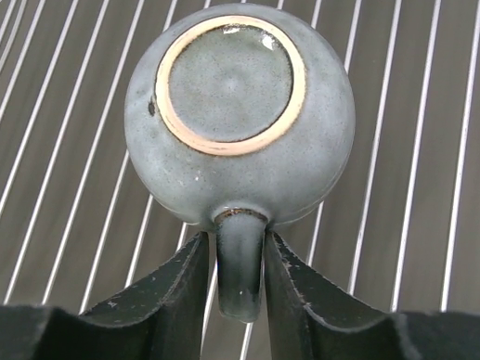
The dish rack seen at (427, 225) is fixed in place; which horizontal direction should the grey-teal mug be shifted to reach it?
right
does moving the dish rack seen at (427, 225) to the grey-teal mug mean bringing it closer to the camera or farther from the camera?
closer
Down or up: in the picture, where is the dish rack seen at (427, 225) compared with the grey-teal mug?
down
